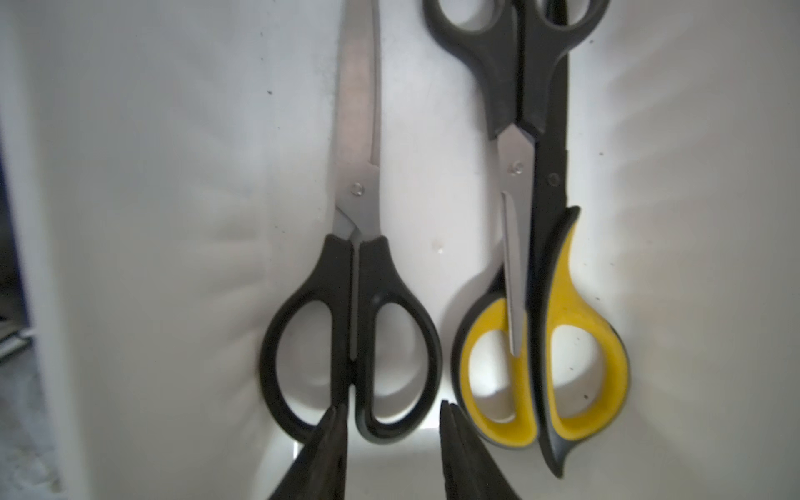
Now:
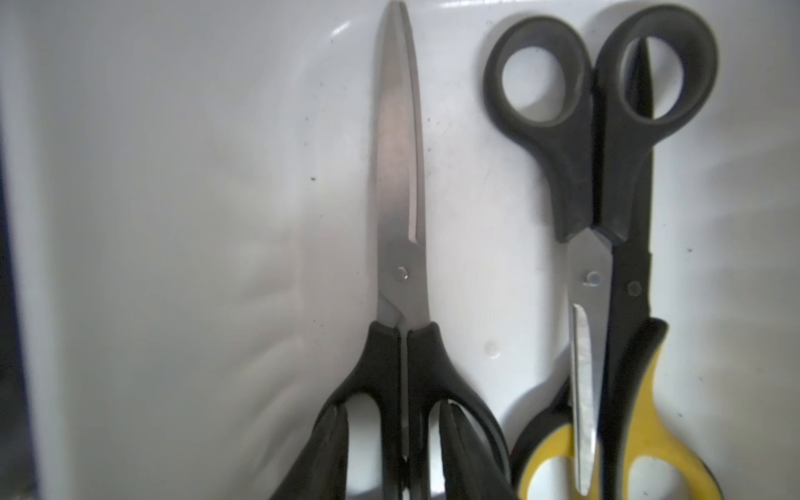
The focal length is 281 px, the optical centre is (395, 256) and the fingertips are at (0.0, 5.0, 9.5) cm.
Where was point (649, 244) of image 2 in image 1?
[566, 143]
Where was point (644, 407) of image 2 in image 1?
[562, 277]
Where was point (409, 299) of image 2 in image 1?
[363, 213]
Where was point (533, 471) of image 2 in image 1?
[474, 343]
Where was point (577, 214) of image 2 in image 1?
[503, 110]
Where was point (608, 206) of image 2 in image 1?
[528, 102]
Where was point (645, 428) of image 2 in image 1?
[563, 296]
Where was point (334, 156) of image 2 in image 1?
[291, 70]
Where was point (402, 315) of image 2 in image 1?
[357, 228]
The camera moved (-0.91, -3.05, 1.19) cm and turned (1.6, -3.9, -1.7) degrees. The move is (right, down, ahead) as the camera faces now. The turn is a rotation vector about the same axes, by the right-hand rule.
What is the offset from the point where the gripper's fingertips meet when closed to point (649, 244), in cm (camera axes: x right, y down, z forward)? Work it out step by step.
In image 1: (566, 143)
Lens distortion: small
Corrected for the turn = (566, 143) rotated by (-1.6, 3.9, 1.7) degrees = (595, 153)
Parallax in y = 153 - 244 = -91 px
Pixels from centre = 153 - 256 = -103 px
Depth = (focal length * move down - pixels from centre * move ahead) / parallax = (281 * (-3.05) - (-103) * 1.19) / (-91) = (-857.05 - (-122.57)) / (-91) = -734.48 / (-91) = 8.1 cm
Right of the camera = (x - centre x) * depth / focal length = (649 - 395) * 8.1 / 281 = 7.3 cm
Down from the camera = (y - centre y) * depth / focal length = (244 - 256) * 8.1 / 281 = -0.3 cm
Offset = (right, down, depth) - fingertips = (7.3, -0.3, 8.1) - (0.0, 5.0, 9.5) = (7.3, -5.3, -1.4) cm
Would the fingertips close on that exact spot? no
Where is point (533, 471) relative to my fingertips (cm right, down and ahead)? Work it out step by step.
In image 1: (474, 343)
Lens distortion: small
Corrected for the turn = (474, 343) rotated by (-1.6, 3.9, 1.7) degrees = (493, 356)
Parallax in y = 356 - 471 = -115 px
Pixels from centre = 356 - 256 = 100 px
Depth = (focal length * move down - pixels from centre * move ahead) / parallax = (281 * (-3.05) - 100 * 1.19) / (-115) = (-857.05 - 119) / (-115) = -976.05 / (-115) = 8.5 cm
Right of the camera ≈ 4.2 cm
Down from the camera ≈ 6.1 cm
Offset = (right, down, depth) - fingertips = (4.2, 6.1, 8.5) - (0.0, 5.0, 9.5) = (4.2, 1.1, -1.0) cm
Would the fingertips close on that exact spot? maybe
